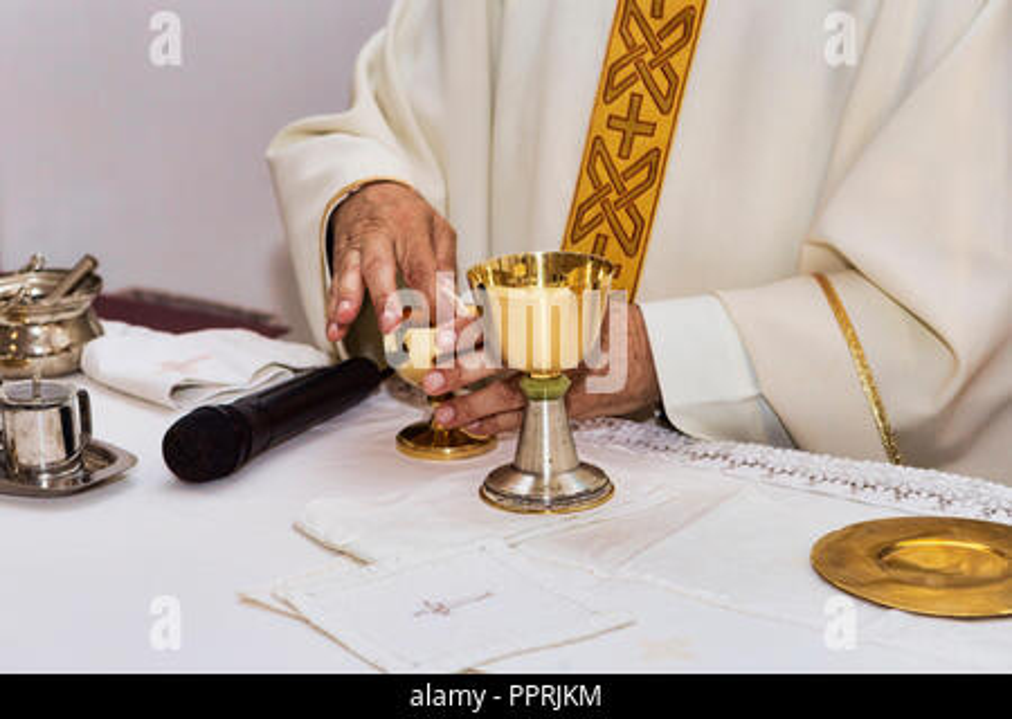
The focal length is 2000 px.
In this image, the depth of the black microphone is roughly 1.50 metres.
The black microphone has a width of 0.04 metres.
End to end, the folded white napkin at <446, 610> spans about 0.22 metres.
The real-world distance between the black microphone at <264, 419> and the folded white napkin at <446, 610> is approximately 0.31 metres.
